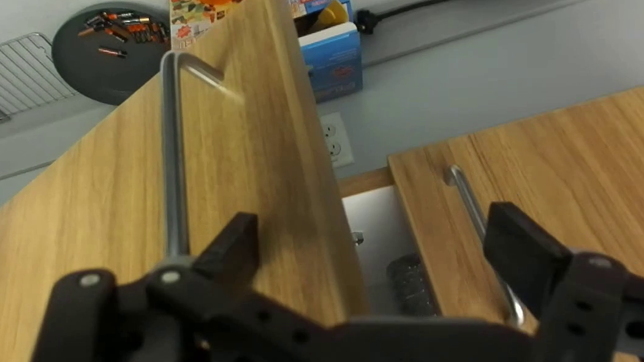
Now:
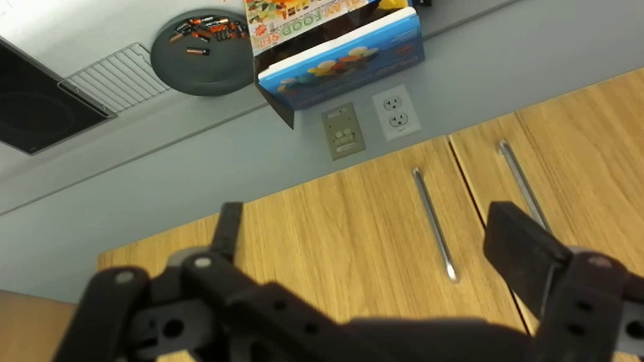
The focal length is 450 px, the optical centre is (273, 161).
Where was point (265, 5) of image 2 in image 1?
[191, 6]
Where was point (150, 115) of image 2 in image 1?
[51, 122]
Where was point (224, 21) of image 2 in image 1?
[145, 20]
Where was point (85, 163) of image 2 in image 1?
out of view
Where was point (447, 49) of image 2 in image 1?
[386, 80]
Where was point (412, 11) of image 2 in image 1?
[352, 27]
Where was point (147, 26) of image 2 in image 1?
[51, 13]
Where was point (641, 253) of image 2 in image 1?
hidden
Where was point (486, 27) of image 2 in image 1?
[426, 62]
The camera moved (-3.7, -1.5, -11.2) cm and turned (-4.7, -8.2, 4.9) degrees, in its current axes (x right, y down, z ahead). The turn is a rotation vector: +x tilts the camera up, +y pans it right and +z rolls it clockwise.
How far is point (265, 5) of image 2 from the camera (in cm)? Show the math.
In image 1: (191, 6)
Lens distortion: small
Without the rotation = (191, 6) rotated by (4.7, 8.2, -4.9) degrees = (240, -28)
Disparity in y = -28 − 5 = -33 px
Pixels from centre = -28 − 161 = -189 px
Depth = (focal length × move down − pixels from centre × move ahead) ÷ disparity = (450 × (-1.5) − (-189) × (-11.2)) ÷ (-33) = (-675 − 2116.8) ÷ (-33) = -2791.8 ÷ (-33) = 84.6 cm
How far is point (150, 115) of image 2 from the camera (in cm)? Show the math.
In image 1: (51, 122)
Lens distortion: small
Without the rotation = (51, 122) rotated by (4.7, 8.2, -4.9) degrees = (121, 103)
Disparity in x = 121 − 150 = -29 px
Pixels from centre = 121 − 273 = -152 px
Depth = (focal length × move right − pixels from centre × move ahead) ÷ disparity = (450 × (-3.7) − (-152) × (-11.2)) ÷ (-29) = (-1665 − 1702.4) ÷ (-29) = -3367.4 ÷ (-29) = 116.1 cm
